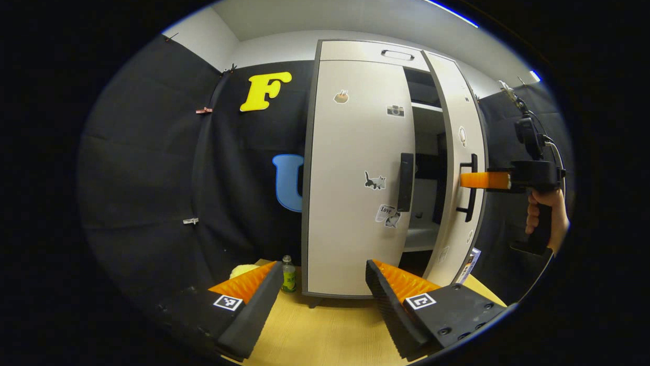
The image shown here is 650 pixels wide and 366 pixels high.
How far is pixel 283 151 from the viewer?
0.78 m

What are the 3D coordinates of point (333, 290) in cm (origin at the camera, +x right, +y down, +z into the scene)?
(2.9, 37.2, 41.3)

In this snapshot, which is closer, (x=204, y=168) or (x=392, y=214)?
(x=392, y=214)

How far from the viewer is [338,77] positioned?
37.2 cm

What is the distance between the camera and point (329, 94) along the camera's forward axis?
1.235ft

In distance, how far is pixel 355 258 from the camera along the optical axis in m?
0.40

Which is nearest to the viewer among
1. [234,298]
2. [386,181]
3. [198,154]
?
[234,298]

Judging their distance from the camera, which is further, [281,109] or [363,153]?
[281,109]

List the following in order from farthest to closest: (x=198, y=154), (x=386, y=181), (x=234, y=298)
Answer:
(x=198, y=154) > (x=386, y=181) > (x=234, y=298)

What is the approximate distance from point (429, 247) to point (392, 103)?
1.538 feet

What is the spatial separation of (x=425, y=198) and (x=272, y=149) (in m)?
0.77

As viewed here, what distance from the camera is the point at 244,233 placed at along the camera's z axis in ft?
2.72

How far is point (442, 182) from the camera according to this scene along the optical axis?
1.909 ft

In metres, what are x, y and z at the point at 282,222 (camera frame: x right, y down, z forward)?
(-0.219, 0.229, 0.813)

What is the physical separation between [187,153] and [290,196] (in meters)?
0.62

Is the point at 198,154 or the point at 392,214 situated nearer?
the point at 392,214

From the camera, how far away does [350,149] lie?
0.38 meters

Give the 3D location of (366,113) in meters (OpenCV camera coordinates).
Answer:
(0.103, -0.193, 0.370)

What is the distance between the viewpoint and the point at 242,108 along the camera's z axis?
30.14 inches

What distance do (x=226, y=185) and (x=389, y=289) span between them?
2.951 feet

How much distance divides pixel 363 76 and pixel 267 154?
603 millimetres

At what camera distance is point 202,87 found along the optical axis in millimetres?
631

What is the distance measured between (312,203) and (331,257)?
176 millimetres
